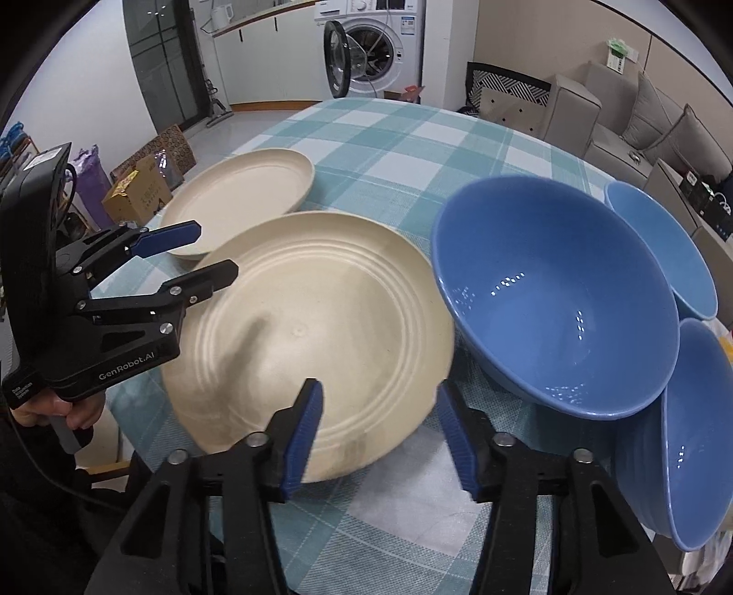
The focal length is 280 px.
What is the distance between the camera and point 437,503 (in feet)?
0.467

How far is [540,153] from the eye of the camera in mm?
369

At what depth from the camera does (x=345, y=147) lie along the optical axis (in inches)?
13.70

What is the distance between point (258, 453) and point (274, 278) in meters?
0.173

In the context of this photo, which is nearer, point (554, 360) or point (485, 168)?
point (554, 360)

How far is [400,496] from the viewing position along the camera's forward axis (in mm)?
146

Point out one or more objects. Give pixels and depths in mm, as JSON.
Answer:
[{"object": "glossy blue plastic bowl", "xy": [554, 297], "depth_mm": 190}]

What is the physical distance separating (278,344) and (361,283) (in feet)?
0.252

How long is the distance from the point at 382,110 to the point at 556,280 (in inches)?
18.20

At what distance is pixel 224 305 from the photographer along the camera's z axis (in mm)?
203

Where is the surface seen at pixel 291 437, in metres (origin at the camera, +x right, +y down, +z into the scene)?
(-0.027, 0.036, 0.076)

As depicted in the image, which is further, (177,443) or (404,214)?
(404,214)

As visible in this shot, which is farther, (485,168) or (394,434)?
(485,168)

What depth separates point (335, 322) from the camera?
0.199 meters

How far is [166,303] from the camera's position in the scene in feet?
0.376

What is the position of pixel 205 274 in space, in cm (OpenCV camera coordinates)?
(-10.5, -2.6, 14.5)

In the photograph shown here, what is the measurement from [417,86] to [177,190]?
54.99 inches

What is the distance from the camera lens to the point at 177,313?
118 mm
